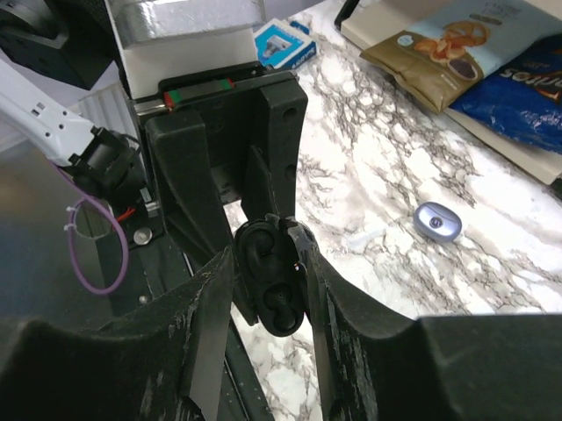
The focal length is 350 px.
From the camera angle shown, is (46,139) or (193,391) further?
(46,139)

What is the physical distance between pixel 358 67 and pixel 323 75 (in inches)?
2.67

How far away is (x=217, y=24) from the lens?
100mm

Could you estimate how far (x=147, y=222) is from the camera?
0.553 meters

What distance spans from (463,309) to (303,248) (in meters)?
0.366

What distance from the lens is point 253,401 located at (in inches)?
16.76

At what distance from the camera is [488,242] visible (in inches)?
18.44

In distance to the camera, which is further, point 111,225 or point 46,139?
point 111,225

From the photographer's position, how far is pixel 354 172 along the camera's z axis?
54.7 centimetres

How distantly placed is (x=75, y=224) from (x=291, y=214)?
0.525 meters

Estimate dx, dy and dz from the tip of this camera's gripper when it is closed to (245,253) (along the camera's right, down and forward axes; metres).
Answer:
(-0.013, 0.002, 0.028)

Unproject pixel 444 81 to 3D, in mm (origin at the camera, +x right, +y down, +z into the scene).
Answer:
(246, -200, 521)

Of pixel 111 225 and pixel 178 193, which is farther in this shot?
pixel 111 225

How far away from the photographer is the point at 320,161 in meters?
0.565

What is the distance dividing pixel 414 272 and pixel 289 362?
20.5 cm

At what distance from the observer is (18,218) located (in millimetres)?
600

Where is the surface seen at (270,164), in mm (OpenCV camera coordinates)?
(-6, -24, 173)

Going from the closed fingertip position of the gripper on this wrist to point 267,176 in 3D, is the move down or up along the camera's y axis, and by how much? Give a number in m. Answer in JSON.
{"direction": "up", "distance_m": 0.038}

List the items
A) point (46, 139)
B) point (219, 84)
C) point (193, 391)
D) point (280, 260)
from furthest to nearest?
point (46, 139) → point (280, 260) → point (219, 84) → point (193, 391)

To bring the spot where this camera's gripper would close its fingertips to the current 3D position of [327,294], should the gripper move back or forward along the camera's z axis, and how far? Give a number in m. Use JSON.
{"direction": "back", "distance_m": 0.055}

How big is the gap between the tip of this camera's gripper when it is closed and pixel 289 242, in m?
0.025

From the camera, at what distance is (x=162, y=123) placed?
0.135 metres

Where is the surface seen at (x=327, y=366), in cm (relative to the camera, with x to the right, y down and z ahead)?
(1.1, 3.9, 8.6)

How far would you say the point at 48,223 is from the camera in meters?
0.587

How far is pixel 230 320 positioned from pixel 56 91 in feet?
1.932

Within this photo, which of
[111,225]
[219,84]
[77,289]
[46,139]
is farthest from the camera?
[111,225]

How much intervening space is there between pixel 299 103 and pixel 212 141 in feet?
0.150
